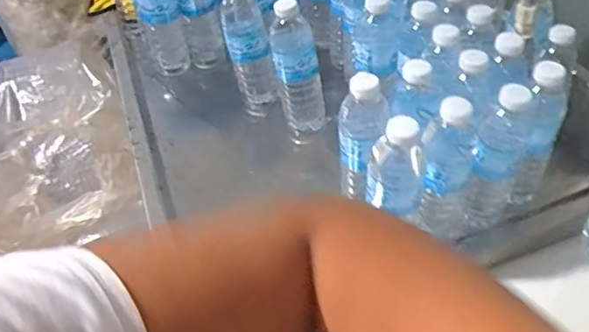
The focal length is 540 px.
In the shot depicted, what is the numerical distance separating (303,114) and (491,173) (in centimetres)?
33.2

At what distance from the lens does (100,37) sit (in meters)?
1.789

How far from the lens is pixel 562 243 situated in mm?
669

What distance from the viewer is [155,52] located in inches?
38.43

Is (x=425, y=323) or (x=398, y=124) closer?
(x=425, y=323)

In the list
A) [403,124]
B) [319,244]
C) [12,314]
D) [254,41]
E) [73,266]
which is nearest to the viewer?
[12,314]

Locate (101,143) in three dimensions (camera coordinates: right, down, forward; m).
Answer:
(-0.441, -0.053, 1.284)

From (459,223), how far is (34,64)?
1119 millimetres

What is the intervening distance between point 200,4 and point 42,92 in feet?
1.944

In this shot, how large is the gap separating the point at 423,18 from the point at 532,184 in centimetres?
25.1

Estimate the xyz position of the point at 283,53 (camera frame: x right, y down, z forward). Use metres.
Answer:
(-0.014, -0.151, 0.729)

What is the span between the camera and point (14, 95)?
1.291 metres

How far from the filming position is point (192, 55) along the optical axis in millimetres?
957

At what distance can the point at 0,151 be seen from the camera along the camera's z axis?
1.189 metres

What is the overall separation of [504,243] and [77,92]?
3.125 feet

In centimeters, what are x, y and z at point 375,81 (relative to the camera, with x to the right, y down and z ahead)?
(8.6, -8.9, 56.0)

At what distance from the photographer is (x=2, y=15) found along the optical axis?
1647 millimetres

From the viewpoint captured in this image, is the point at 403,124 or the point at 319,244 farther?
the point at 403,124

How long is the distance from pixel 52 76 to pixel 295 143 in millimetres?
789

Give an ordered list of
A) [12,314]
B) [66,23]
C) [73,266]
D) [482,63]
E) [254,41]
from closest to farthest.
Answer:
[12,314], [73,266], [482,63], [254,41], [66,23]

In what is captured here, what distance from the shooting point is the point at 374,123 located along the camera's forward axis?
1.962 ft

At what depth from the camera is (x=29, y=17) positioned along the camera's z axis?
5.379ft
